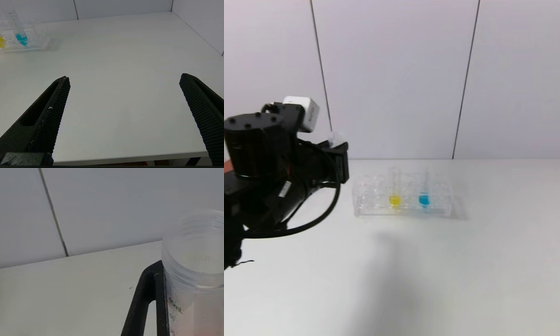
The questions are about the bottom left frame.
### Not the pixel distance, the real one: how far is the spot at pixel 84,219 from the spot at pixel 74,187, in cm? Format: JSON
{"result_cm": 4.7}

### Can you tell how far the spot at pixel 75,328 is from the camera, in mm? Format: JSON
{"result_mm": 387}

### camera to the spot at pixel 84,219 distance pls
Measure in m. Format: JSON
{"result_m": 0.444}

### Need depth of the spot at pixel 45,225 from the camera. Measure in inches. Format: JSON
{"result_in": 17.4}

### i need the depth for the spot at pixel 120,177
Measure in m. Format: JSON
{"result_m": 0.410}

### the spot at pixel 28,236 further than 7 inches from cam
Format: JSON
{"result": true}

